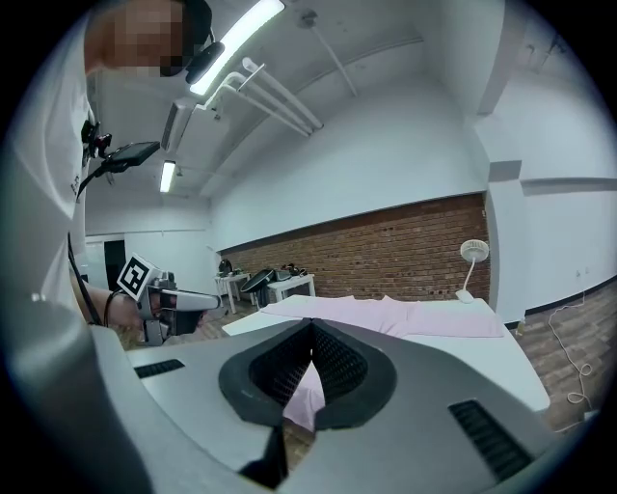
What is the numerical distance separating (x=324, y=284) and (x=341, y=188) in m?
1.30

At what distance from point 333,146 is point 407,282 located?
1885mm

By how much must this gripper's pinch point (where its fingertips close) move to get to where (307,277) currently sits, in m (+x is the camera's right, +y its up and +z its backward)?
(-0.053, -0.300, -1.714)

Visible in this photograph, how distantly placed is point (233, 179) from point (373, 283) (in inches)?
138.18

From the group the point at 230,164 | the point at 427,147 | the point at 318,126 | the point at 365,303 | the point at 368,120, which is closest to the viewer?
the point at 365,303

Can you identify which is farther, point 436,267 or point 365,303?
point 436,267

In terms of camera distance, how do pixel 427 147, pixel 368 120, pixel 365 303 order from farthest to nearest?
pixel 368 120, pixel 427 147, pixel 365 303

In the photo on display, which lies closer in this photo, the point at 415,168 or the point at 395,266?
the point at 415,168

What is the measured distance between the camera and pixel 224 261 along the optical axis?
2887 mm

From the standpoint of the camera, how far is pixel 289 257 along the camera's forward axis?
7.772 ft

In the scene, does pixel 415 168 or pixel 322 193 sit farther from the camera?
pixel 322 193

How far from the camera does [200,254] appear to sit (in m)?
3.54

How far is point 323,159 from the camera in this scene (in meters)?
1.73

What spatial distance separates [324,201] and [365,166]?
0.65 meters

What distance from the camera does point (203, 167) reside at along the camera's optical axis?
8.128 ft

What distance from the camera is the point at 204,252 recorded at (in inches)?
143.86

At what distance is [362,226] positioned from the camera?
1683mm

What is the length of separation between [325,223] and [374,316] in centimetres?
151.4

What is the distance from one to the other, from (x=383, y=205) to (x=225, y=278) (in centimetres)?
298.4

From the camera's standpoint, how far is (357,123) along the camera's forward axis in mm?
1418

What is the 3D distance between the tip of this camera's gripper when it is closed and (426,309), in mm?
721

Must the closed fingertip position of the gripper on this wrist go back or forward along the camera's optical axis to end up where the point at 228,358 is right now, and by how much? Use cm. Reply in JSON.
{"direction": "back", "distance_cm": 5.4}

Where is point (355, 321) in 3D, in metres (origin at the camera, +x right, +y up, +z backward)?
(0.191, -0.318, -0.588)

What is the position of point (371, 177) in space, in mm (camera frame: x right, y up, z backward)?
(661, 802, -1441)

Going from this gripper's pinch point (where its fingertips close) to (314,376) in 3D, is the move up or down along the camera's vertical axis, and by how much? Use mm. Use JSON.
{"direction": "down", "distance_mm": 301}

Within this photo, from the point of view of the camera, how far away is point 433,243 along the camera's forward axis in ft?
4.15

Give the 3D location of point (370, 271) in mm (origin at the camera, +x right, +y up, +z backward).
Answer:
(711, -266, -1673)
